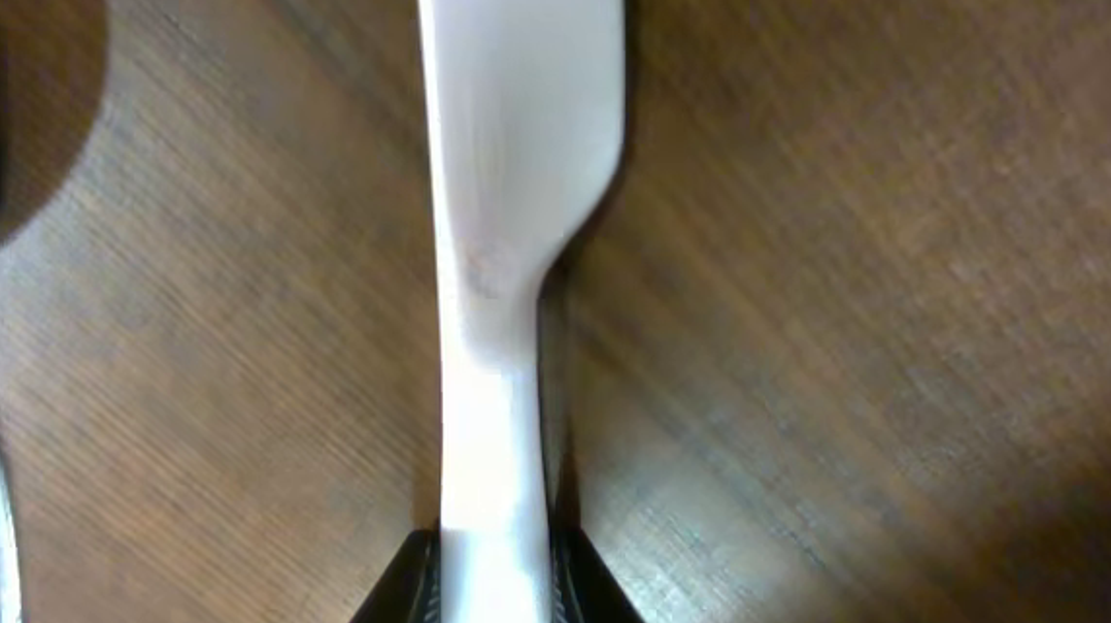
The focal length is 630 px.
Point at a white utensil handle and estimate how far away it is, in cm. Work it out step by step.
Location: (494, 509)
Endpoints: (443, 480), (542, 480)
Apparent size = 542 - 443 = 99 px
True size ≈ 1.4 cm
Distance from the camera = focal length × true size / apparent size = 630 × 1.4 / 99 = 8.9 cm
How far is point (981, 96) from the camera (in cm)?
7.1
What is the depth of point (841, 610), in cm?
9.7
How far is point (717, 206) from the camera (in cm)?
7.7
